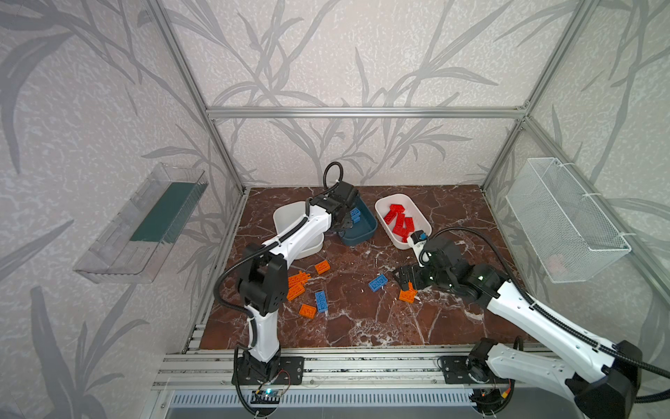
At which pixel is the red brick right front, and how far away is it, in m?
(390, 216), 1.087 m
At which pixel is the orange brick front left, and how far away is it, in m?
(307, 310), 0.850 m
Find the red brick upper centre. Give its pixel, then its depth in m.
(394, 209), 1.096 m
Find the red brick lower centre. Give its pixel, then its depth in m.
(399, 229), 1.057 m
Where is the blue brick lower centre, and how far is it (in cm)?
(375, 284), 90.8 cm
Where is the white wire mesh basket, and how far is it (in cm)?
(579, 242), 62.5 cm
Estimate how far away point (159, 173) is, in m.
0.773
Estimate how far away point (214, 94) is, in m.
0.920
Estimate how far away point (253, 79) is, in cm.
88.2
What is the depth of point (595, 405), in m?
0.415
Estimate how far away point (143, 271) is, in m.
0.546
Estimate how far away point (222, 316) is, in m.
0.856
